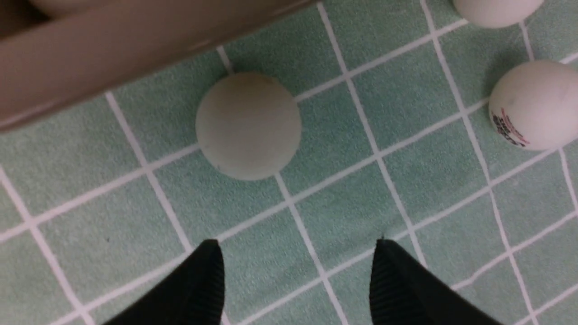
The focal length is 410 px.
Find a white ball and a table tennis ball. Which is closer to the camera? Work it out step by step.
White ball: pixel (247, 115), depth: about 14.0 cm
Table tennis ball: pixel (534, 94), depth: about 17.2 cm
Depths: 14.0 < 17.2
Answer: white ball
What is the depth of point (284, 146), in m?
0.152
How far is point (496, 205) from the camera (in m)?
0.211
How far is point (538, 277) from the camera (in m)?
0.221
